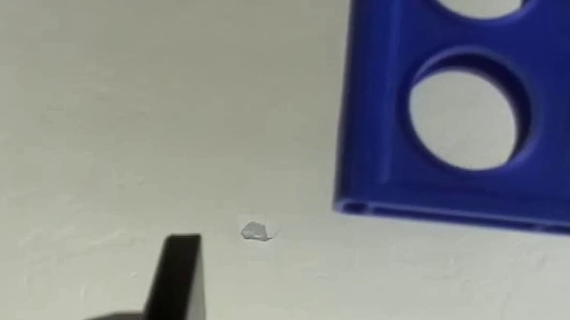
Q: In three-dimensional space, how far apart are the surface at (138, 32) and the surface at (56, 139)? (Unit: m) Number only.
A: 0.068
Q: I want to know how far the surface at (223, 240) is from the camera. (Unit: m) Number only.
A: 0.377
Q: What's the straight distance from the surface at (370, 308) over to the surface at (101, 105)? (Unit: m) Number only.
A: 0.164
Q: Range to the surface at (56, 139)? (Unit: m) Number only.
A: 0.386
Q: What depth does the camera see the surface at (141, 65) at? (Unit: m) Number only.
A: 0.396
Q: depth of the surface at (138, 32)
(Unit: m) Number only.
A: 0.400
